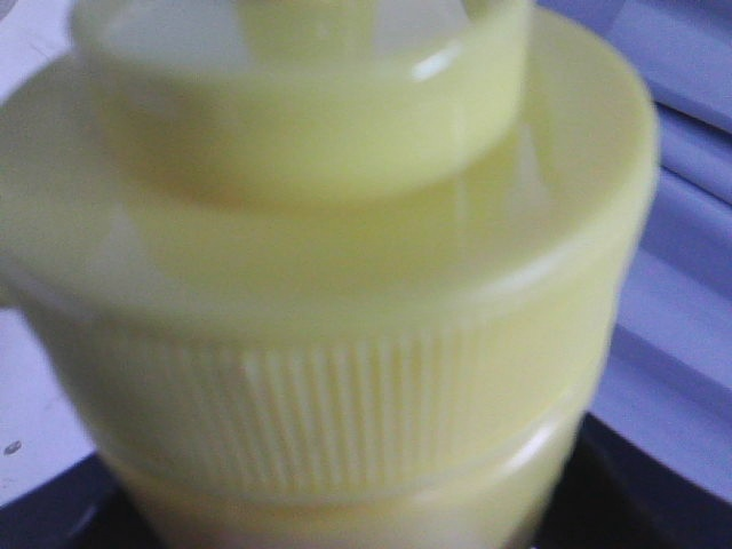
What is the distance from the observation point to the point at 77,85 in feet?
0.421

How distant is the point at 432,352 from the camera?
6.3 cm

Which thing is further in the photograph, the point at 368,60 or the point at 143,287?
the point at 368,60

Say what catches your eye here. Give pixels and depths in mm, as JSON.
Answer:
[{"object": "seasoning bottle", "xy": [343, 296], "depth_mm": 67}]

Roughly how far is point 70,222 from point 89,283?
0.024m

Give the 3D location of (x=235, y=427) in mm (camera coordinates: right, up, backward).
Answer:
(-12, -16, -54)

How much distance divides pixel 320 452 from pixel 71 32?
20.8 centimetres

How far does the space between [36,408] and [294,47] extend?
0.269m

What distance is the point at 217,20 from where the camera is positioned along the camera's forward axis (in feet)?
0.472

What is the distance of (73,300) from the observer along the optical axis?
70mm

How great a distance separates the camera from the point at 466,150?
15.4cm

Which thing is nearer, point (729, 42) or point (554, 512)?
point (554, 512)

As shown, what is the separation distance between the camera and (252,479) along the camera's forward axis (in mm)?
53

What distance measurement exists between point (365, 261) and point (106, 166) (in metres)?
0.060

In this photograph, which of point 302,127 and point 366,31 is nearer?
point 302,127

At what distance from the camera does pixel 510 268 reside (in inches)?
4.24

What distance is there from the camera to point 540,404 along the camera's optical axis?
0.208 feet

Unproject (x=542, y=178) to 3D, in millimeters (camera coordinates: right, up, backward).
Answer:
(55, 25, -174)
